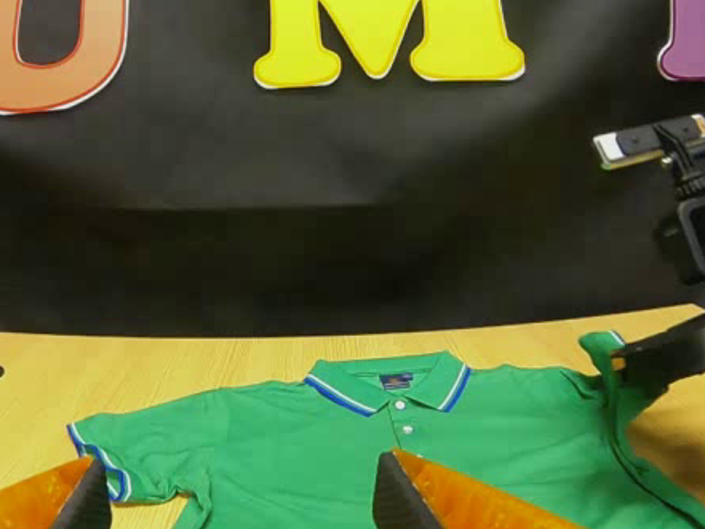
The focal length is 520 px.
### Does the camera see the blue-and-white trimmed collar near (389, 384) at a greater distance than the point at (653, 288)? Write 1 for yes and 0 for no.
0

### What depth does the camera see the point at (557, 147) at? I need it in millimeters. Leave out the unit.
588

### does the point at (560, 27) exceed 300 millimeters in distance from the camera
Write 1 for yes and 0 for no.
1

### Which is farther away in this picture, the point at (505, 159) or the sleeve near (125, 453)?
point at (505, 159)

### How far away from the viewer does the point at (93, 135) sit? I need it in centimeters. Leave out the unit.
55.9

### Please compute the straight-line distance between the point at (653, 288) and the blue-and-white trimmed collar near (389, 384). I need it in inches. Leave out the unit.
17.7

